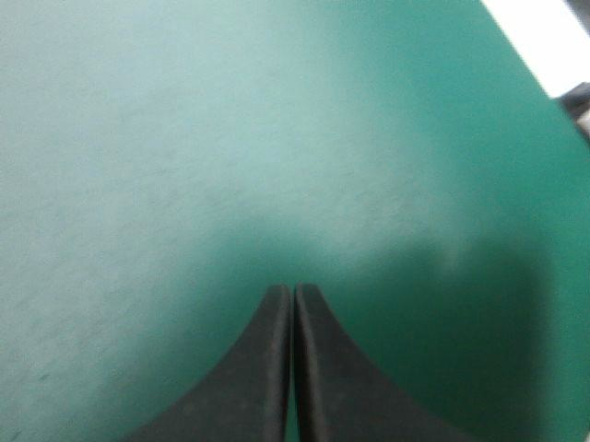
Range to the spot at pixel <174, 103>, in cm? 37.9cm
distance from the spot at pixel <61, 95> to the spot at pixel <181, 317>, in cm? 18.4cm
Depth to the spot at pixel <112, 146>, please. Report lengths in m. 0.338m
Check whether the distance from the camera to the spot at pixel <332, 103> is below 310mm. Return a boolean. false
